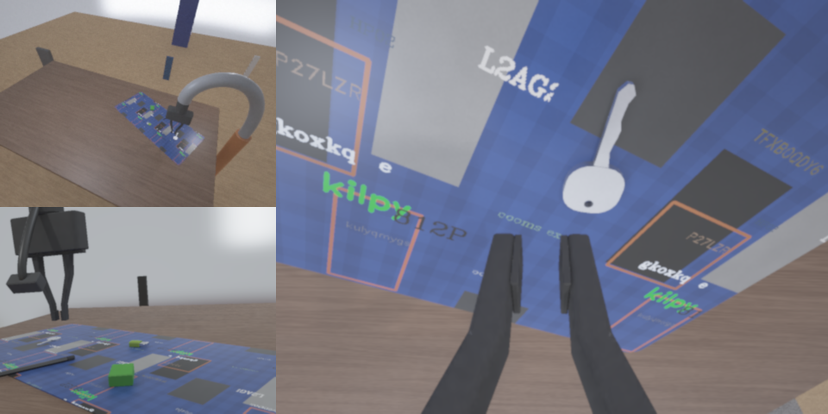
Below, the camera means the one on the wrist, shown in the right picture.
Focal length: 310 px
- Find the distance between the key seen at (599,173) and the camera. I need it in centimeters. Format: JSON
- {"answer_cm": 12.1}
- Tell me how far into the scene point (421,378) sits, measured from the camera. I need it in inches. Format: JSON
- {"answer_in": 10.8}
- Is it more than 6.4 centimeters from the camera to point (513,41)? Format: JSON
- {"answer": true}
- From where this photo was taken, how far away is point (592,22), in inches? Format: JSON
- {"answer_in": 3.5}
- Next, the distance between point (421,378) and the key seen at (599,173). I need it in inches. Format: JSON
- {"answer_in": 10.3}
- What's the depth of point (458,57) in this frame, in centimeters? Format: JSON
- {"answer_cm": 9.5}
